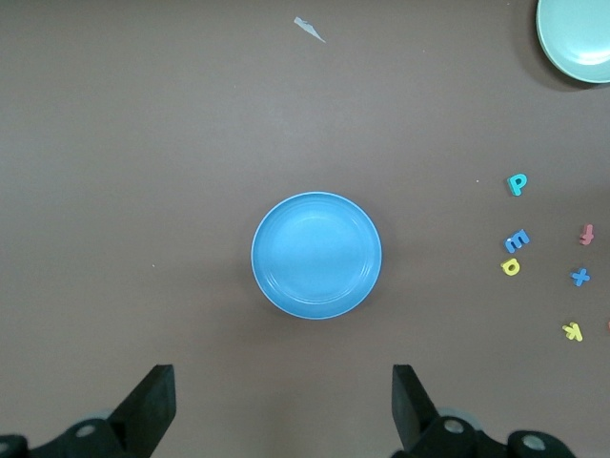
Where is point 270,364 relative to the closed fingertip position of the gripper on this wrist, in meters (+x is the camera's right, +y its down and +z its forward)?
(-0.052, 0.155, 0.443)

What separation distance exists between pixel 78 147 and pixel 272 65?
0.315 m

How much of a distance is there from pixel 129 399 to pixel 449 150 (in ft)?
1.815

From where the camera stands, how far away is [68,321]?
1.931 feet

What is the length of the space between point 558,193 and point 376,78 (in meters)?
0.339

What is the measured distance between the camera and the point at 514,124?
56.1 cm

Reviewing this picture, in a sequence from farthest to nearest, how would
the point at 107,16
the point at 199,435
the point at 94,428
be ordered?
1. the point at 199,435
2. the point at 107,16
3. the point at 94,428

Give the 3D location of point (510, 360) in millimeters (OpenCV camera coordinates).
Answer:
(341, 214, 617)

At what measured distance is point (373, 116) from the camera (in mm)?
555

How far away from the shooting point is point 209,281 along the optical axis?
58.5 centimetres

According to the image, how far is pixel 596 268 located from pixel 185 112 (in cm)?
69.7

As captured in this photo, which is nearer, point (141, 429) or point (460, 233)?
point (141, 429)

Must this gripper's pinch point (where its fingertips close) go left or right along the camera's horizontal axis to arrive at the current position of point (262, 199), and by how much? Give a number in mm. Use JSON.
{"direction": "left", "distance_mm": 59}

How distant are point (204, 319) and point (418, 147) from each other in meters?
0.431

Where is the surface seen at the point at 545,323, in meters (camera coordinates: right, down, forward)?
(0.395, 0.151, 0.609)

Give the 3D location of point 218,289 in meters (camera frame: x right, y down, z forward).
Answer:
(-0.142, 0.089, 0.587)

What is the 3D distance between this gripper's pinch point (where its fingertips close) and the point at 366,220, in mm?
409

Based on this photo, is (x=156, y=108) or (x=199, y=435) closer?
(x=156, y=108)

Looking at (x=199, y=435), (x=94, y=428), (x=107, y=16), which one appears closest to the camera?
(x=94, y=428)

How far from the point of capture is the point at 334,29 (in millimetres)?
535

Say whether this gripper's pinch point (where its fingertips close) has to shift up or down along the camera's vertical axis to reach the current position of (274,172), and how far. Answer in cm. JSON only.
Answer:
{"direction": "up", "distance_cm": 15.5}

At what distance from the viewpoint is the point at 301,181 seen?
1.857 feet

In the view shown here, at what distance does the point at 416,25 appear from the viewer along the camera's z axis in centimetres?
53.7

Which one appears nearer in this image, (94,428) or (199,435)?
(94,428)

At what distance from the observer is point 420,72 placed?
547 mm

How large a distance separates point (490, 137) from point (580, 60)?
0.547ft

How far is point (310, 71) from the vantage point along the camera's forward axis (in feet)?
1.782
